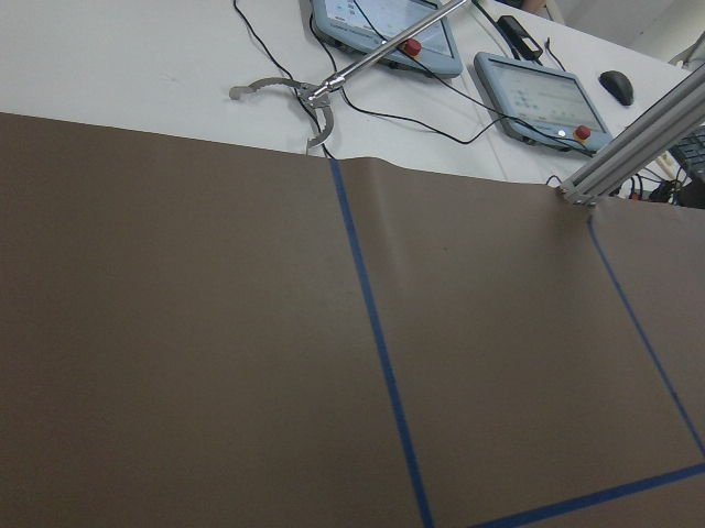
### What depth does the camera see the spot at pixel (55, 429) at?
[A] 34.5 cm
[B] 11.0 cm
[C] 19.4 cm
A

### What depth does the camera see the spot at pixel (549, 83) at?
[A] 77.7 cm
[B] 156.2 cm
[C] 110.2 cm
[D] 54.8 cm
C

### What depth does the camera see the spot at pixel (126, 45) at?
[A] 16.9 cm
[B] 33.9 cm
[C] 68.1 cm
C

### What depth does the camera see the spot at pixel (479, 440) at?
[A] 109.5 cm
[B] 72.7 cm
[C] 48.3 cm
C

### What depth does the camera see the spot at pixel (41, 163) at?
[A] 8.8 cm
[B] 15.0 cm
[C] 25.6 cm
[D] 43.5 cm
D

